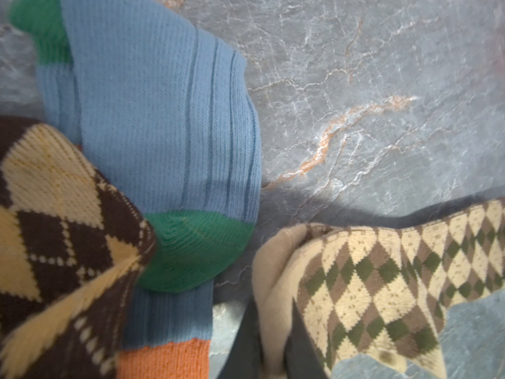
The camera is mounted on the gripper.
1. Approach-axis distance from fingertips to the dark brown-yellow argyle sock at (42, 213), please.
approx. 0.8 cm
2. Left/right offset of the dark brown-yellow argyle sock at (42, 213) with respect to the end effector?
left 8.9 cm
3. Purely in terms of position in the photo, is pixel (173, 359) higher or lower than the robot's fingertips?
lower
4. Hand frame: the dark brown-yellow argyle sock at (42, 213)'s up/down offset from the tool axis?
up 4.1 cm
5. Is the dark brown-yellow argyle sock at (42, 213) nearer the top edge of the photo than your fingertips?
yes
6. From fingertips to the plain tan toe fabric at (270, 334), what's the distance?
approx. 2.5 cm
